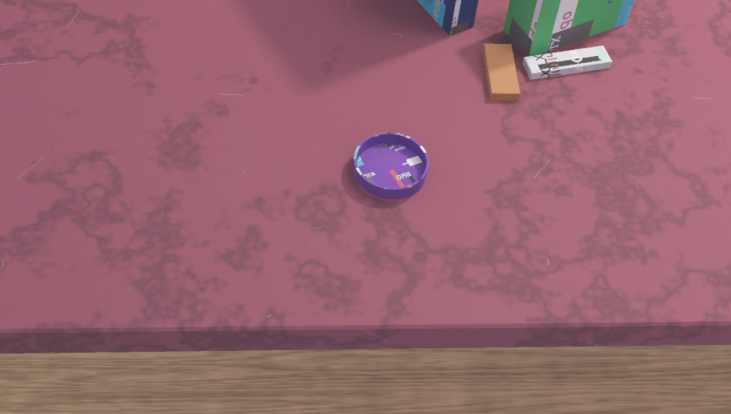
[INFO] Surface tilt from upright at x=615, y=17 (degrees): 0
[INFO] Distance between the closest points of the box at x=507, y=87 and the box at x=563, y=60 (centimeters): 0.9
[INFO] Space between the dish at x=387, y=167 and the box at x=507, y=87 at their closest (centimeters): 8.6
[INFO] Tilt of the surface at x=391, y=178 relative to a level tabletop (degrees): 0
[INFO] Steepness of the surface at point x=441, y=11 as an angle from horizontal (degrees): 90
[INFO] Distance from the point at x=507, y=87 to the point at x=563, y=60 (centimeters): 6.0
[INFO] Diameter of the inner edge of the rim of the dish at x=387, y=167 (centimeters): 5.3
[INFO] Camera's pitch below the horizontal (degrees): 51
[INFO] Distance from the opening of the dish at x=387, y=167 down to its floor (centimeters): 1.0
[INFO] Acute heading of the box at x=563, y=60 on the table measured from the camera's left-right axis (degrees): 15
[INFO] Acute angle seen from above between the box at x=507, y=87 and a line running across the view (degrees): 87
